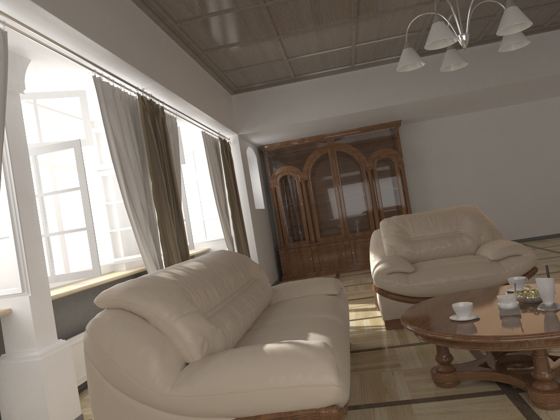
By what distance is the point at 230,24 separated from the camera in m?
4.48

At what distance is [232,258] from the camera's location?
11.0ft

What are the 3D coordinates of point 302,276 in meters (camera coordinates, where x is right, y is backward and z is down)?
(0.38, -8.02, 1.11)

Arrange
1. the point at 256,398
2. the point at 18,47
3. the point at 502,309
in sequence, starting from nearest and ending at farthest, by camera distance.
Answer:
the point at 256,398 < the point at 502,309 < the point at 18,47

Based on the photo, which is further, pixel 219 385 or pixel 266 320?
pixel 266 320

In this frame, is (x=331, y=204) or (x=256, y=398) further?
(x=331, y=204)

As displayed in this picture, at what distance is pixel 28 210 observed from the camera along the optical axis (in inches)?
114

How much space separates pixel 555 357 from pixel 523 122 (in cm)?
646

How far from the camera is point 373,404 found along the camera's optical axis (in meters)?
2.59

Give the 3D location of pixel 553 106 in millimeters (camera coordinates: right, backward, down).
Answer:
(4541, -8046, -1719)

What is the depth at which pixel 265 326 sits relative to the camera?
2806 mm

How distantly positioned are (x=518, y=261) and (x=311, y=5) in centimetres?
280

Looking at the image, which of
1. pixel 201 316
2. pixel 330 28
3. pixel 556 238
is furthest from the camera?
pixel 556 238

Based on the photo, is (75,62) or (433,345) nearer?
(75,62)

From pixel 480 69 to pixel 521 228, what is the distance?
10.4 feet

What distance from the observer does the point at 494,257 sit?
3906 millimetres

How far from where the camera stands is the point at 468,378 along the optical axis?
8.60 ft

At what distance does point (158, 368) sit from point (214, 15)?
10.7ft

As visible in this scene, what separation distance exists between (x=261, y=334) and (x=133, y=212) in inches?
58.3

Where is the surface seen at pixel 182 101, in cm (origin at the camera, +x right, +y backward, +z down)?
(-92, -460, -103)

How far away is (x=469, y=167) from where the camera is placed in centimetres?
825

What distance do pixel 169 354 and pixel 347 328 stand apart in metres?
1.25

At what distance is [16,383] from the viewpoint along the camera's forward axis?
2752mm
